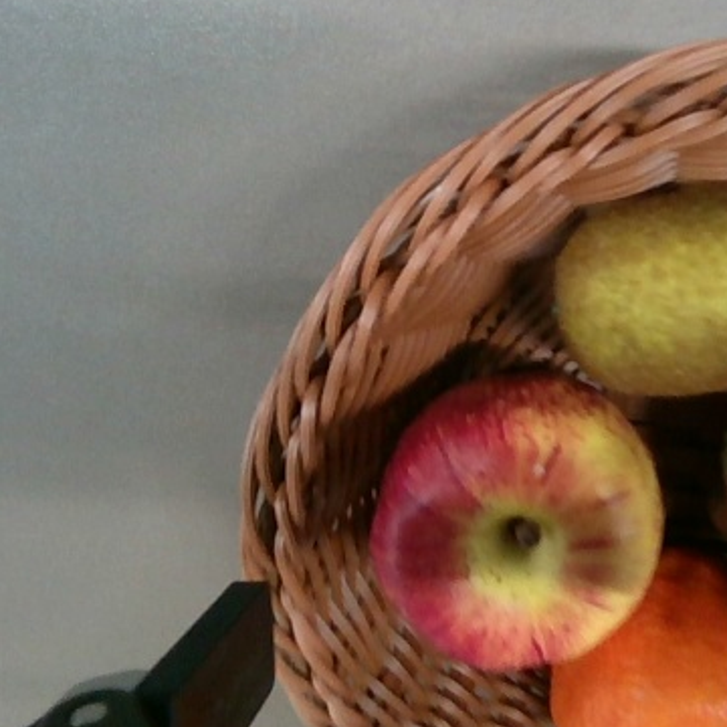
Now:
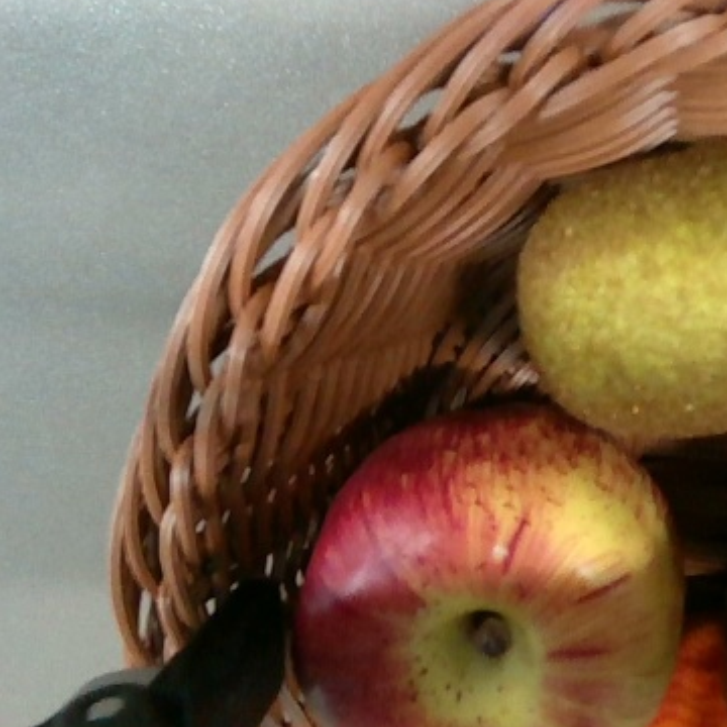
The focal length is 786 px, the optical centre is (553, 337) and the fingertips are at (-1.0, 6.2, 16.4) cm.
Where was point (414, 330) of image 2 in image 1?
[463, 312]
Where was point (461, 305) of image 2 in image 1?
[499, 295]
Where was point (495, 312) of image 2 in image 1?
[522, 301]
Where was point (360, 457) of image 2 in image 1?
[416, 407]
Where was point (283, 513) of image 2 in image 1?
[361, 444]
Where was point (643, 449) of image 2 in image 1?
[629, 411]
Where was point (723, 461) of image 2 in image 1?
[689, 426]
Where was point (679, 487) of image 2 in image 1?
[655, 443]
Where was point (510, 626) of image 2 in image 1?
[539, 528]
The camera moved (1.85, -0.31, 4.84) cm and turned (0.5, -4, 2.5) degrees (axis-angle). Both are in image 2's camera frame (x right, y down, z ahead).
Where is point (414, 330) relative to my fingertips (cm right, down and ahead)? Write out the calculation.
Same point in image 1: (463, 312)
Lens distortion: small
With the camera's turn undone = (463, 312) rotated by (-0.5, 4, -2.5) degrees = (517, 322)
Parallax in x = 517 - 414 = 103 px
Pixels from centre = 517 - 553 = -36 px
Depth = (focal length * move right - pixels from centre * move ahead) / parallax = (786 * 1.85 - (-36) * 4.84) / 103 = (1454.1 - (-174.24)) / 103 = 1628.34 / 103 = 15.8 cm
Right of the camera = (x - centre x) * depth / focal length = (414 - 553) * 15.8 / 786 = -2.8 cm
Down from the camera = (y - centre y) * depth / focal length = (330 - 337) * 15.8 / 786 = -0.1 cm
Offset = (right, down, depth) - fingertips = (-2.8, -0.1, 15.8) - (-1.0, 6.2, 16.4) = (-1.8, -6.3, -0.6) cm
Is that point where the fingertips would close? no
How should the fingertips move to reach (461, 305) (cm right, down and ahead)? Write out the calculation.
Same point in image 1: (499, 295)
Lens distortion: small
With the camera's turn undone = (499, 295) rotated by (-0.5, 4, -2.5) degrees = (552, 303)
Parallax in x = 552 - 461 = 91 px
Pixels from centre = 552 - 553 = -1 px
Depth = (focal length * move right - pixels from centre * move ahead) / parallax = (786 * 1.85 - (-1) * 4.84) / 91 = (1454.1 - (-4.84)) / 91 = 1458.94 / 91 = 16.0 cm
Right of the camera = (x - centre x) * depth / focal length = (461 - 553) * 16.0 / 786 = -1.9 cm
Down from the camera = (y - centre y) * depth / focal length = (305 - 337) * 16.0 / 786 = -0.7 cm
Offset = (right, down, depth) - fingertips = (-1.9, -0.7, 16.0) - (-1.0, 6.2, 16.4) = (-0.9, -6.9, -0.4) cm
Is that point where the fingertips would close? no
